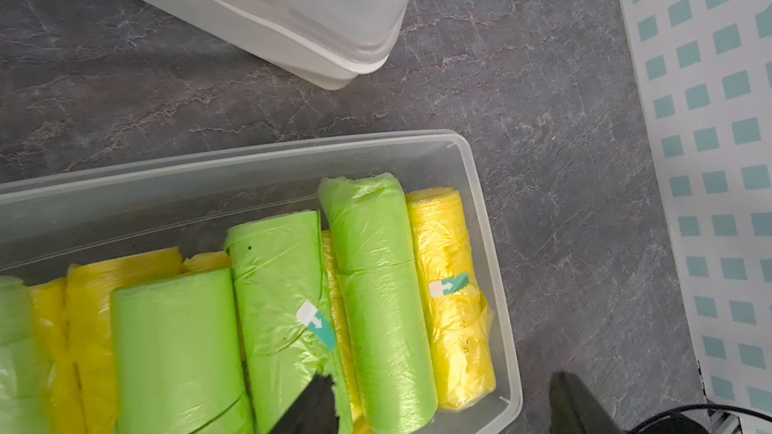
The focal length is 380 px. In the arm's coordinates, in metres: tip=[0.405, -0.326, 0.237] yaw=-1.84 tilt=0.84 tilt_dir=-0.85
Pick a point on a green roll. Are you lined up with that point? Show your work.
Green roll: pixel (362, 204)
Spot straight below the gripper: (313, 332)
Error right in the image ≈ 0.027 m
Error up in the image ≈ 0.065 m
Image right, in the arm's axes = (cos(yaw), sin(yaw)) = (cos(-1.84), sin(-1.84)) = (-0.266, -0.964)
Image up, in the arm's axes = (-sin(yaw), cos(yaw)) = (0.964, -0.266)
Move = error right × image right + error up × image up = 0.027 × (-0.266, -0.964) + 0.065 × (0.964, -0.266) = (0.055, -0.043) m
Goal = tip + move = (0.405, -0.326) + (0.055, -0.043) = (0.460, -0.369) m
Distance to move = √(0.055² + (-0.043)²) = 0.070 m
Lined up (within 0.02 m)? 0.070 ≥ 0.02, so no
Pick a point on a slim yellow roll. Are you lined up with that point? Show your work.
Slim yellow roll: pixel (453, 301)
Spot straight below the gripper: (313, 332)
Error right in the image ≈ 0.093 m
Error up in the image ≈ 0.009 m
Image right, in the arm's axes = (cos(yaw), sin(yaw)) = (cos(-1.84), sin(-1.84)) = (-0.266, -0.964)
Image up, in the arm's axes = (-sin(yaw), cos(yaw)) = (0.964, -0.266)
Move = error right × image right + error up × image up = 0.093 × (-0.266, -0.964) + 0.009 × (0.964, -0.266) = (-0.016, -0.092) m
Goal = tip + move = (0.405, -0.326) + (-0.016, -0.092) = (0.389, -0.418) m
Distance to move = √((-0.016)² + (-0.092)²) = 0.093 m
Lined up (within 0.02 m)? 0.093 ≥ 0.02, so no
